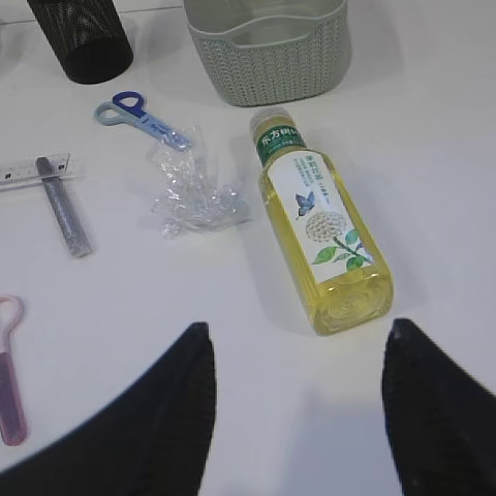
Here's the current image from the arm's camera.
Query: My fingers vs the basket at pixel (267,51): how far apart, left to right?
Result: Left 1.8 centimetres
Query: How far ahead, along the approach direction, is the basket at pixel (267,51) from the gripper fingers?
Result: 38.2 centimetres
Query: wrist cam: the basket at pixel (267,51) above or below the jaws' center line, how far
Result: Up 3.0 centimetres
